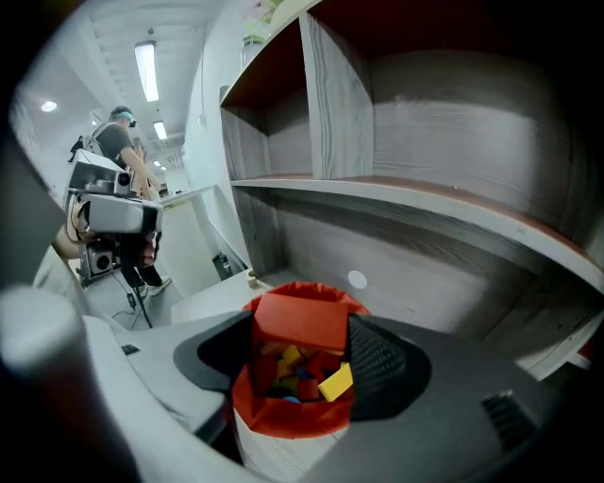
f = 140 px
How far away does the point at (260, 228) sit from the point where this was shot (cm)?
From the lens, the point at (260, 228) is about 43.1 cm away.
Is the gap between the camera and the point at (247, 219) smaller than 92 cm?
Yes
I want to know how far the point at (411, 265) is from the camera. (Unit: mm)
The camera is separated from the point at (411, 265) by 197 mm.
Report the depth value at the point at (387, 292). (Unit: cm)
In this image, the depth of the point at (387, 292) is roughly 24.9 cm.
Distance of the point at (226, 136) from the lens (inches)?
The distance between the lens and the point at (226, 136) is 11.2 in.
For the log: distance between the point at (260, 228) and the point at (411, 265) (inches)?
The estimated distance from the point at (411, 265) to the point at (260, 228) is 15.6 in.
